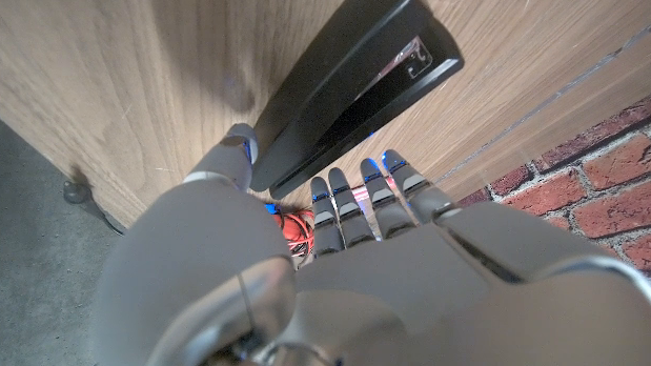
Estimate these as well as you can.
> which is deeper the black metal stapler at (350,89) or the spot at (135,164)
The spot at (135,164).
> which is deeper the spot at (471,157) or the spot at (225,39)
The spot at (471,157).
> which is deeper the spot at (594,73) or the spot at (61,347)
The spot at (61,347).
